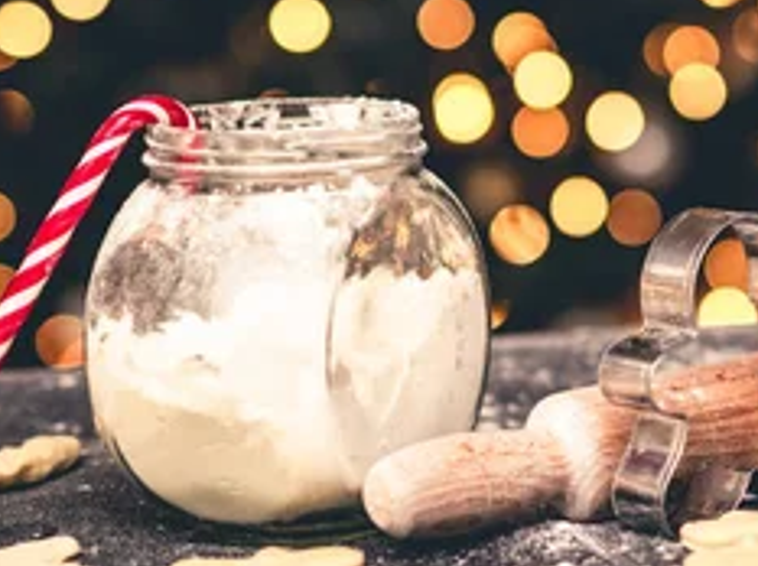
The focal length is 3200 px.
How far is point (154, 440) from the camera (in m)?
1.09
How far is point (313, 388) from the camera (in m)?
1.08
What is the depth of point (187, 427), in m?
1.08
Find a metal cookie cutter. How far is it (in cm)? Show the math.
Pixel: (678, 330)
Edge pixels: (694, 518), (733, 213)
Span in pixels = sqrt((733 - 694)^2 + (518 - 213)^2) = 307 px
True span ≈ 10.7 cm
Distance = focal length * true span / span in pixels = 3200 * 10.7 / 307 = 111.5 cm
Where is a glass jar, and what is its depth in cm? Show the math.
Pixel: (284, 310)
Edge pixels: (196, 515), (375, 102)
Span in pixels = sqrt((375 - 196)^2 + (515 - 102)^2) = 450 px
True span ≈ 15.3 cm
Distance = focal length * true span / span in pixels = 3200 * 15.3 / 450 = 108.8 cm
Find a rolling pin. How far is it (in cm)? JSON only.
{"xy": [603, 427], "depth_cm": 112.8}
